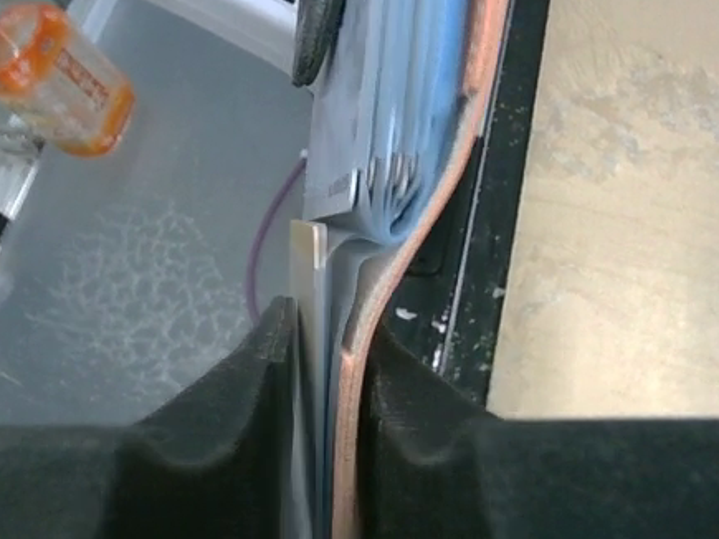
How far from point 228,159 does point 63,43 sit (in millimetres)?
192

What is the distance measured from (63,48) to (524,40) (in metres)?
0.433

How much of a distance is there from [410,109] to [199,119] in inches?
24.21

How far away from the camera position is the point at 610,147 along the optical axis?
0.511m

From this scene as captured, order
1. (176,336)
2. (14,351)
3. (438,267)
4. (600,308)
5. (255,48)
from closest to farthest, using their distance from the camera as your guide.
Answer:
(255,48), (600,308), (438,267), (176,336), (14,351)

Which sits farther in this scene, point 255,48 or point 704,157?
point 704,157

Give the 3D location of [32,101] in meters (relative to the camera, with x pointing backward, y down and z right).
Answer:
(-0.589, -0.159, -0.311)

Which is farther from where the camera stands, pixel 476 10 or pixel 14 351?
pixel 14 351

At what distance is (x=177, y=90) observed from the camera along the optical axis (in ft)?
2.291

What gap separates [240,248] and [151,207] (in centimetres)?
12.4

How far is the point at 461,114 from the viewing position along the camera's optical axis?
9.3 centimetres

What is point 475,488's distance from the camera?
0.038 meters

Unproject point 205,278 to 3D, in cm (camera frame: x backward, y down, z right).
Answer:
(-57.9, 0.8, -13.9)

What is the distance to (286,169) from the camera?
1.964ft

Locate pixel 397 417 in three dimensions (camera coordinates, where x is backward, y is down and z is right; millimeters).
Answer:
(-80, 18, 4)

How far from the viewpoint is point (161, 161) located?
0.660 m

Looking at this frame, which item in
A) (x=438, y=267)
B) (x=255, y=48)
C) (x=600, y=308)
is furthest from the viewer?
(x=438, y=267)

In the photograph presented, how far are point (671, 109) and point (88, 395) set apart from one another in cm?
54.1

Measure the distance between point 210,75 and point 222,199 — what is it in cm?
16.8

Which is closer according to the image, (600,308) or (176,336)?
(600,308)

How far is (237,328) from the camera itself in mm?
547

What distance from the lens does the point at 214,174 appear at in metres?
0.628

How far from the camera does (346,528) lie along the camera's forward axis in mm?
105
